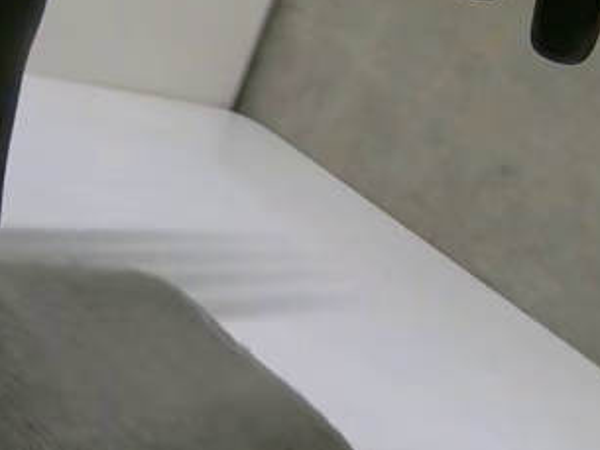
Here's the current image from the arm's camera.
The camera's distance to the surface at (199,73) comes out to 88.2cm.
In this image, the depth of the surface at (319,79) is roughly 86.6cm.
For the surface at (311,142) versus the surface at (451,358), closer to the camera is the surface at (451,358).
Of the surface at (459,309) and the surface at (44,183), nearest the camera position is the surface at (44,183).
The range from the camera to the surface at (321,230) is 67.0cm.
The direct distance between the surface at (199,73) and the surface at (321,230) works out to 30.4cm.
The estimated distance from the surface at (459,309) to the surface at (311,142) is 31.5cm.
